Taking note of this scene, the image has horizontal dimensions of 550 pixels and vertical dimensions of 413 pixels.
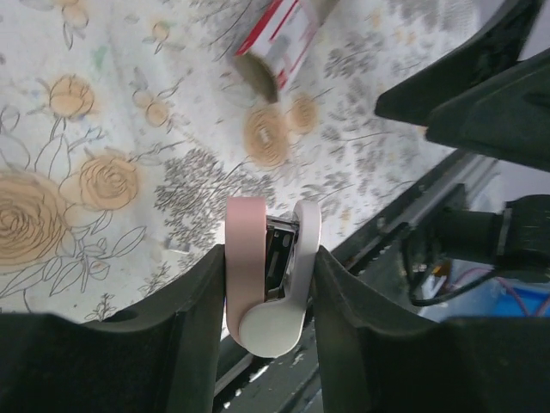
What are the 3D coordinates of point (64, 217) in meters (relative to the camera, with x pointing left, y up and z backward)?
(0.094, -0.003, -0.146)

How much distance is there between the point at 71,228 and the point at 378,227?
0.899 ft

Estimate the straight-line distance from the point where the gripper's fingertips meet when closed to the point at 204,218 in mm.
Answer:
62

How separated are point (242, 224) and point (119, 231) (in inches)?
2.95

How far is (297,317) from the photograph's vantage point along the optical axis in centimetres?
13.4

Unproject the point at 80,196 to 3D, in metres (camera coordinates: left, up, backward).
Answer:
(0.089, 0.006, -0.150)

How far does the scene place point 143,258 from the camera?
0.172 metres

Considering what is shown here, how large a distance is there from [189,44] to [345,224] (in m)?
0.189

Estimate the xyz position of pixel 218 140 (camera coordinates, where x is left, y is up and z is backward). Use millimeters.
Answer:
(35, 42, -200)

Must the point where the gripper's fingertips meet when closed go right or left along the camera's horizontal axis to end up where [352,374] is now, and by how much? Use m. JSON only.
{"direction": "right", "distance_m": 0.018}

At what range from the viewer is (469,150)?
0.428 ft

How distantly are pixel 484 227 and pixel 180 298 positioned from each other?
1.287 feet

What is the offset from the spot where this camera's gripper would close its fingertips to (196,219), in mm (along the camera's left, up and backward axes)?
(43, 13, -43)

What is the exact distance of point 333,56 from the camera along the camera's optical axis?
0.883 feet

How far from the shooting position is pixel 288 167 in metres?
0.242

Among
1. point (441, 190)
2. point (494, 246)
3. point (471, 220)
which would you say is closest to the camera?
point (494, 246)

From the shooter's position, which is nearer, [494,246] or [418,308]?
[494,246]

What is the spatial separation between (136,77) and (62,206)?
0.070 metres

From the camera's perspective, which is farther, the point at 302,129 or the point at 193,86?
the point at 302,129

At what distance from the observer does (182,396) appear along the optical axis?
0.071 meters

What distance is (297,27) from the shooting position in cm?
21.2

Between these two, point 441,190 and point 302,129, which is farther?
point 441,190

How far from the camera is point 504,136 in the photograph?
126mm

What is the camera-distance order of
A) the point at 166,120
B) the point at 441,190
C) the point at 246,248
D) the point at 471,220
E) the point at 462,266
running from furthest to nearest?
the point at 462,266 → the point at 441,190 → the point at 471,220 → the point at 166,120 → the point at 246,248

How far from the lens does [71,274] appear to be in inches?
5.89

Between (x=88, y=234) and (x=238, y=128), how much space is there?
10.4 centimetres

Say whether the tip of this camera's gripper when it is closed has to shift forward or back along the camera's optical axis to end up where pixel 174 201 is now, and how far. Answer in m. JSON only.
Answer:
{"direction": "forward", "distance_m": 0.033}
